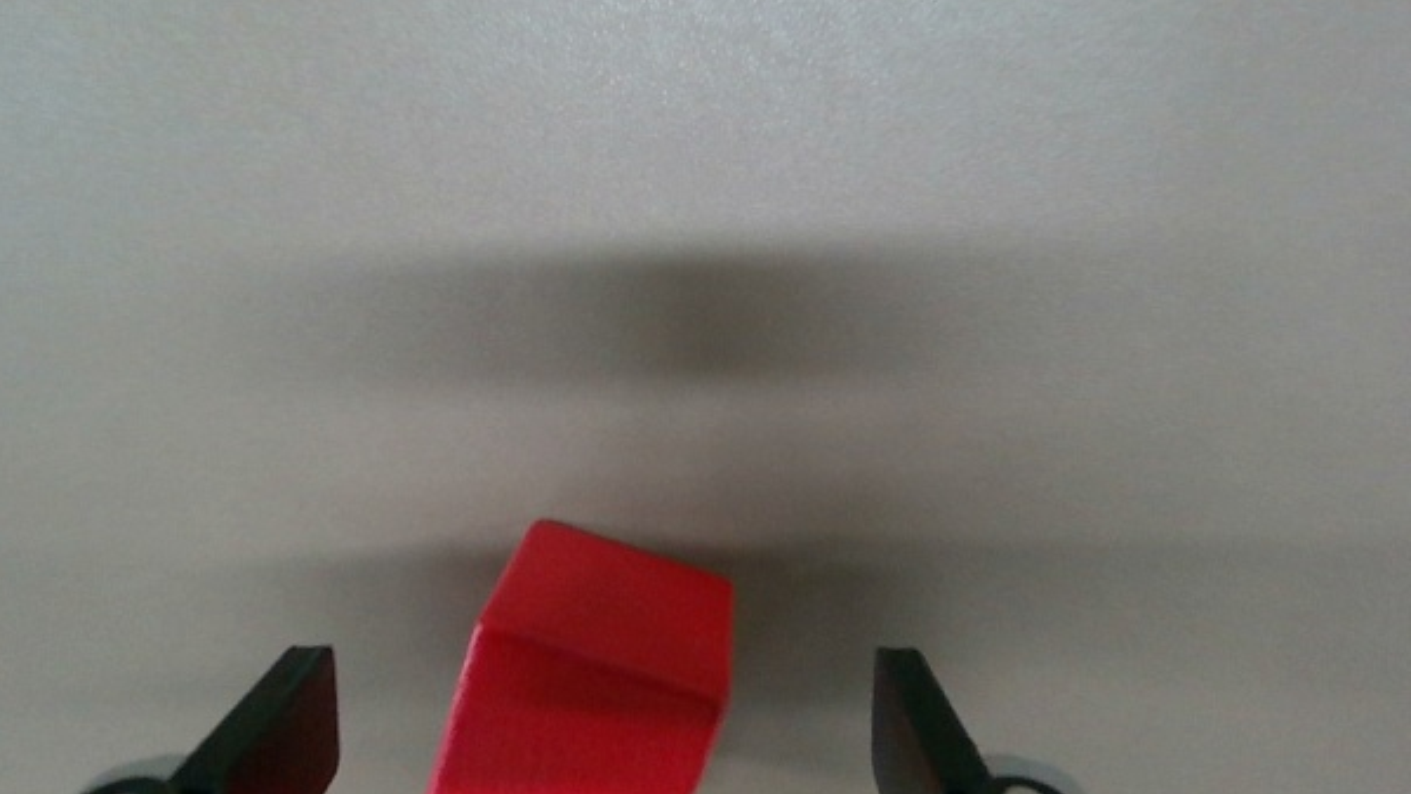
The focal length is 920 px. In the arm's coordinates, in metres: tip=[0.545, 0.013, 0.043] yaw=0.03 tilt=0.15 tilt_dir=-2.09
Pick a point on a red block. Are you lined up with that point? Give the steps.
Red block: at (587, 722)
Spot straight below the gripper: (613, 642)
Offset right in the picture ≈ -0.004 m
Offset up in the picture ≈ -0.012 m
Picture right, in the arm's axes = (cos(yaw), sin(yaw)) = (cos(0.03), sin(0.03)) = (1.000, 0.030)
Picture up, in the arm's axes = (-sin(yaw), cos(yaw)) = (-0.030, 1.000)
Move = offset right * picture right + offset up * picture up = -0.004 * (1.000, 0.030) + (-0.012) * (-0.030, 1.000) = (-0.004, -0.012) m
New position = tip + move = (0.545, 0.013) + (-0.004, -0.012) = (0.541, 0.001) m
Distance to move = sqrt((-0.004)^2 + (-0.012)^2) = 0.013 m
Lined up (within 0.02 m)? 0.013 < 0.02, so yes
